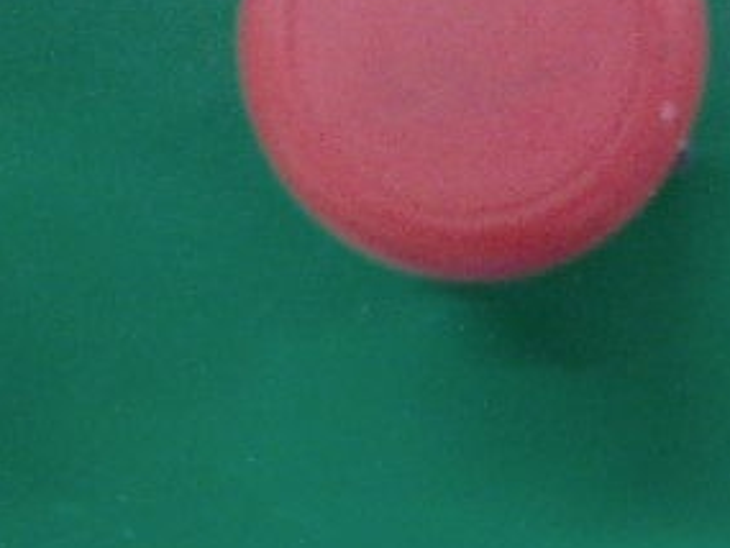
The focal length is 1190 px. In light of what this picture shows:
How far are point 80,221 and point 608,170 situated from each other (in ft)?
0.270

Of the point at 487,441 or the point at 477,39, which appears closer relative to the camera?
the point at 477,39

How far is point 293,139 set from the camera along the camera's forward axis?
0.435 feet

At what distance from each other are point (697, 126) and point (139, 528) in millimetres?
100

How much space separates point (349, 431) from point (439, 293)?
0.024 meters

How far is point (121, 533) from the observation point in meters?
0.180

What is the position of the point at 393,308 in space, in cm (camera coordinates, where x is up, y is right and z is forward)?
(-0.5, 0.4, 17.1)

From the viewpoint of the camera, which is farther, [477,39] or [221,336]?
[221,336]

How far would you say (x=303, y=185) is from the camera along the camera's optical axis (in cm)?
13.4

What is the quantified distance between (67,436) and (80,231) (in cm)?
3.0

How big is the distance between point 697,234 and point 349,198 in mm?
58

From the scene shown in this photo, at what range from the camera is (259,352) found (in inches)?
6.86

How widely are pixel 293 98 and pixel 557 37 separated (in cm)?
2.9

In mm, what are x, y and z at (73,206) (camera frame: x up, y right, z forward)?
(9, -41, 176)

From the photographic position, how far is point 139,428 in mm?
178

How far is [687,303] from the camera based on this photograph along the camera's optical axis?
0.165 m

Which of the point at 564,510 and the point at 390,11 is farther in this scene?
the point at 564,510

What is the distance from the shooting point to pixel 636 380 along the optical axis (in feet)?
0.547

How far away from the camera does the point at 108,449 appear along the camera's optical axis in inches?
7.03

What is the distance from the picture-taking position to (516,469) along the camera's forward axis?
0.170 metres

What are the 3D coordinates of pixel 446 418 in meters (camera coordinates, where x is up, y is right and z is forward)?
(-0.021, 0.012, 0.171)
